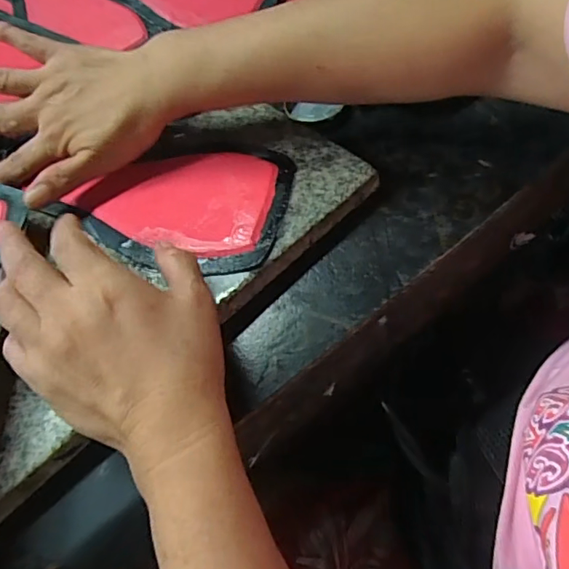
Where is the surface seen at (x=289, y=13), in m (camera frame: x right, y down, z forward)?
(0.004, -0.164, 0.292)

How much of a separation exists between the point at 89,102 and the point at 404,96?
0.205 m

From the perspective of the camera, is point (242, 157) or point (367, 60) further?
point (242, 157)

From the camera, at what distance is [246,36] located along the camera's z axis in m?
0.296

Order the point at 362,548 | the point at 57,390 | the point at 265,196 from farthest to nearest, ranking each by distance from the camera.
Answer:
1. the point at 362,548
2. the point at 265,196
3. the point at 57,390

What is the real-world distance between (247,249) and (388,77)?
134 millimetres

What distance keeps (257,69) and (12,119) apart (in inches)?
7.00

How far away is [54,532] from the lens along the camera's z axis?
26.6 cm

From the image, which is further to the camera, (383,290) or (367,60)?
(383,290)

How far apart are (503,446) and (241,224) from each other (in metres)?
0.229

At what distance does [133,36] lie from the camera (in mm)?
426

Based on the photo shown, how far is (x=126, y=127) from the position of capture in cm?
32.5

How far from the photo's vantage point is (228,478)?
0.233 m

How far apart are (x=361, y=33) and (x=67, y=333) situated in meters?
0.222

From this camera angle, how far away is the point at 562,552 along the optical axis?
22.2 cm

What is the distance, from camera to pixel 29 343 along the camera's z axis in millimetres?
259

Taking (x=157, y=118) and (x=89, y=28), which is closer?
(x=157, y=118)

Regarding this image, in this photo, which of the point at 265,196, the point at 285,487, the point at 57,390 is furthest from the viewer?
the point at 285,487

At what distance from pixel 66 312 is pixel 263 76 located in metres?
0.175

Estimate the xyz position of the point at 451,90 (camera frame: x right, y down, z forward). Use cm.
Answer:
(10.5, -12.2, 30.0)

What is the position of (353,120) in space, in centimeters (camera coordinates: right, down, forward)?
(5.5, -13.0, 38.2)

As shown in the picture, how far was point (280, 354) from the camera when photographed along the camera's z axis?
0.296 meters

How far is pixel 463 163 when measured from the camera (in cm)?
34.9
